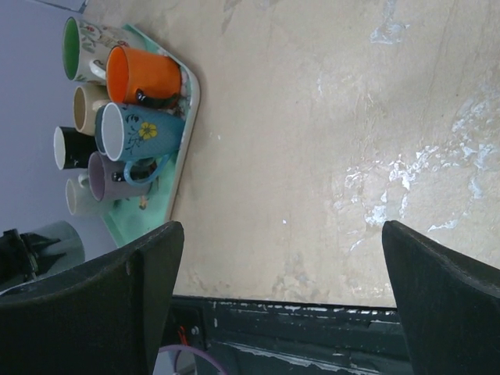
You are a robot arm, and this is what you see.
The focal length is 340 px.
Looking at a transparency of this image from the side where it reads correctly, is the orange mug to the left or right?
Left
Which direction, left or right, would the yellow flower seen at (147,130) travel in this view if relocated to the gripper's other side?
Right
